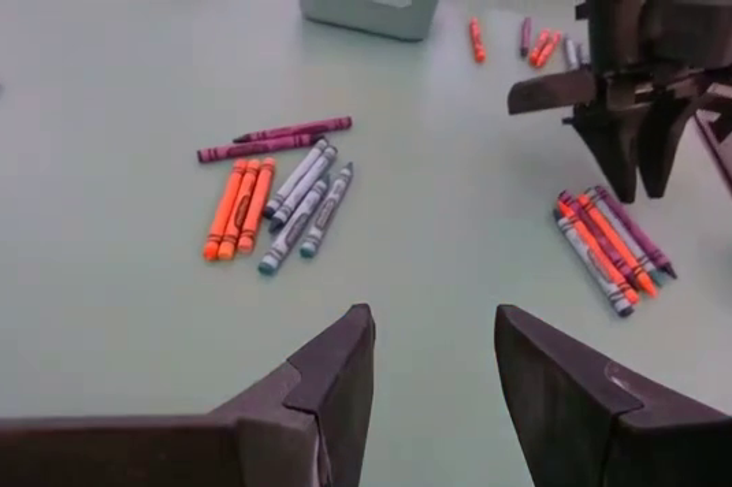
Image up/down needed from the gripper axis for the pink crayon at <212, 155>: up
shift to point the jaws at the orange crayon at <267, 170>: left 9.9 centimetres; up 0.3 centimetres
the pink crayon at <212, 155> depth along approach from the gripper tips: 22.1 centimetres
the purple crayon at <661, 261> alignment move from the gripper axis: right 17.5 centimetres; down 5.6 centimetres
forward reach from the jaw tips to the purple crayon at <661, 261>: 18.9 centimetres
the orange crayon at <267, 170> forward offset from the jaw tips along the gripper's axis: 21.2 centimetres
